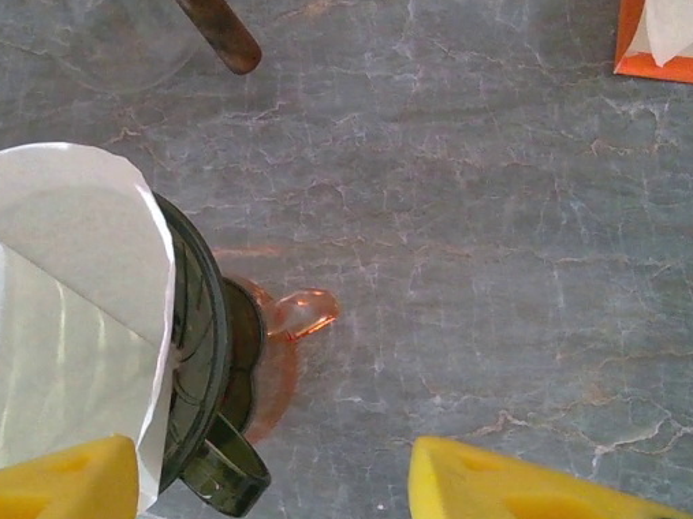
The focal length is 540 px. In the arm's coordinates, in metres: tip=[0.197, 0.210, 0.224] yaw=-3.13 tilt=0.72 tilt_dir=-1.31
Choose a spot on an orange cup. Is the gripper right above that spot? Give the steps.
Orange cup: pixel (302, 316)
Where the gripper would land: (353, 415)
Error right in the picture ≈ -0.027 m
Error up in the picture ≈ 0.055 m
Picture right, in the arm's axes = (cos(yaw), sin(yaw)) = (cos(-3.13), sin(-3.13)) = (-1.000, -0.012)
Picture up, in the arm's axes = (-sin(yaw), cos(yaw)) = (0.012, -1.000)
Move = error right × picture right + error up × picture up = -0.027 × (-1.000, -0.012) + 0.055 × (0.012, -1.000) = (0.028, -0.055) m
New position = tip + move = (0.197, 0.210) + (0.028, -0.055) = (0.225, 0.155) m
Distance to move = √(0.028² + (-0.055)²) = 0.062 m
Lined up (within 0.02 m)? 0.062 ≥ 0.02, so no
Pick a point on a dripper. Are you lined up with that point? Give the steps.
Dripper: pixel (200, 347)
Where the gripper would land: (353, 415)
Error right in the picture ≈ -0.032 m
Error up in the picture ≈ 0.024 m
Picture right, in the arm's axes = (cos(yaw), sin(yaw)) = (cos(-3.13), sin(-3.13)) = (-1.000, -0.012)
Picture up, in the arm's axes = (-sin(yaw), cos(yaw)) = (0.012, -1.000)
Move = error right × picture right + error up × picture up = -0.032 × (-1.000, -0.012) + 0.024 × (0.012, -1.000) = (0.032, -0.024) m
New position = tip + move = (0.197, 0.210) + (0.032, -0.024) = (0.229, 0.186) m
Distance to move = √(0.032² + (-0.024)²) = 0.040 m
Lined up (within 0.02 m)? 0.040 ≥ 0.02, so no
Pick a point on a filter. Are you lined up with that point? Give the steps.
Filter: pixel (34, 321)
Where the gripper would land: (353, 415)
Error right in the picture ≈ -0.093 m
Error up in the picture ≈ 0.034 m
Picture right, in the arm's axes = (cos(yaw), sin(yaw)) = (cos(-3.13), sin(-3.13)) = (-1.000, -0.012)
Picture up, in the arm's axes = (-sin(yaw), cos(yaw)) = (0.012, -1.000)
Move = error right × picture right + error up × picture up = -0.093 × (-1.000, -0.012) + 0.034 × (0.012, -1.000) = (0.093, -0.033) m
New position = tip + move = (0.197, 0.210) + (0.093, -0.033) = (0.290, 0.177) m
Distance to move = √(0.093² + (-0.033)²) = 0.099 m
Lined up (within 0.02 m)? 0.099 ≥ 0.02, so no
